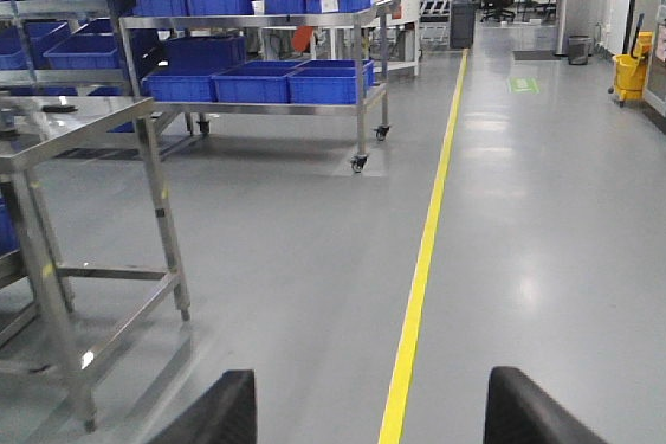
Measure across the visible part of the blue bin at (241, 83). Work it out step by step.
Physical size ~ 48.0 cm
Opposite edges: (214, 83), (288, 83)
Size in pixels = 288 - 214 = 74 px
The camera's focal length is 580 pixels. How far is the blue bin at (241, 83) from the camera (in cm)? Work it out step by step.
Depth = focal length * physical size / size in pixels = 580 * 48.0 / 74 = 376.2 cm
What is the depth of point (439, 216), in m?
2.955
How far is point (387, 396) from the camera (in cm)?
172.9
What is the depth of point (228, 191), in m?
3.369
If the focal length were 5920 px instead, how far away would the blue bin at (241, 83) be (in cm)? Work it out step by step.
Depth = focal length * physical size / size in pixels = 5920 * 48.0 / 74 = 3840.0 cm
